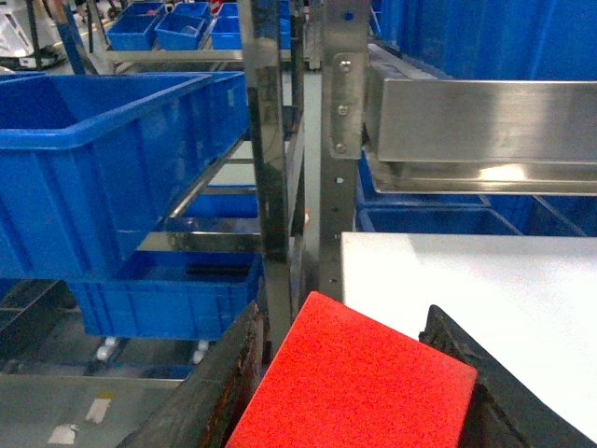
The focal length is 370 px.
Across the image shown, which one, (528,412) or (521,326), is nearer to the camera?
(528,412)

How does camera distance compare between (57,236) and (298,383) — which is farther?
(57,236)

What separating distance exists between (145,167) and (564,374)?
1.656ft

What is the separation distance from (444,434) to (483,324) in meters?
0.313

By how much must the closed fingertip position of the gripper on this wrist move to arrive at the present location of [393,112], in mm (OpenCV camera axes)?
(65, -126, 220)

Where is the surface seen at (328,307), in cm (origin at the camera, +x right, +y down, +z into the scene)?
(0.5, 1.6, 8.0)

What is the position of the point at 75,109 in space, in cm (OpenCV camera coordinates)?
(-47.1, -24.9, 75.1)

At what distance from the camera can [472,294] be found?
1.215 ft

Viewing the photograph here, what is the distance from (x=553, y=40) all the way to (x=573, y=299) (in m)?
0.238

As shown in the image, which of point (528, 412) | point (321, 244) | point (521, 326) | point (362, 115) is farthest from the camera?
point (321, 244)

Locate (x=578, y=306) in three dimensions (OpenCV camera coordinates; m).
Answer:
(0.260, 0.072, 0.357)

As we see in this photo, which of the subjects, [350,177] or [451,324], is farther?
[350,177]

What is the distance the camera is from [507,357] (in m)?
0.315

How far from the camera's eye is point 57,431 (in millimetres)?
914

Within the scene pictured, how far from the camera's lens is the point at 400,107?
31.9 centimetres

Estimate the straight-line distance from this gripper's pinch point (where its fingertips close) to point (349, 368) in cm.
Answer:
3.2

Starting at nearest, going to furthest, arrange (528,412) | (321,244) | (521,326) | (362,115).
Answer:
1. (528,412)
2. (521,326)
3. (362,115)
4. (321,244)

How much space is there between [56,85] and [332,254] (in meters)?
0.654

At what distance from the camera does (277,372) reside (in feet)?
0.231

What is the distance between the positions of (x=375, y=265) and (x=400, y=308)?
2.39 inches

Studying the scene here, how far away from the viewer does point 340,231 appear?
1.842 ft

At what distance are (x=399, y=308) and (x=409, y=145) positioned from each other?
0.153 m

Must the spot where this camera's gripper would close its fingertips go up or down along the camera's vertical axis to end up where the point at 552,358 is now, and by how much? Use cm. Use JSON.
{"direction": "down", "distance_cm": 8.4}

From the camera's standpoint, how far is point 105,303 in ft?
2.750

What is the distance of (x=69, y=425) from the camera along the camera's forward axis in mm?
926

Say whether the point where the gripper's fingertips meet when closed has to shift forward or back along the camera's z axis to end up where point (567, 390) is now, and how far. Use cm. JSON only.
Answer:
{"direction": "forward", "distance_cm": 19.0}

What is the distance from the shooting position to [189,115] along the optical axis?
2.122 ft
